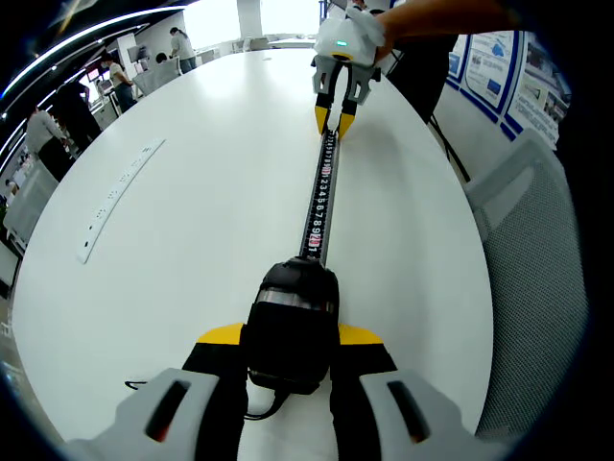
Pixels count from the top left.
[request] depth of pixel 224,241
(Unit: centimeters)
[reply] 20.2
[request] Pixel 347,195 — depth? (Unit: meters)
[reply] 0.234
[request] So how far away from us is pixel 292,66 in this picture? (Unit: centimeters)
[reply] 64.7
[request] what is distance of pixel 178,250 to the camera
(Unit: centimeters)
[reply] 19.6
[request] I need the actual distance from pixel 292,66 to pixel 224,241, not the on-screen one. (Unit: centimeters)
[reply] 85.4
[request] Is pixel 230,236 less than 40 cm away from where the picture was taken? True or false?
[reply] true
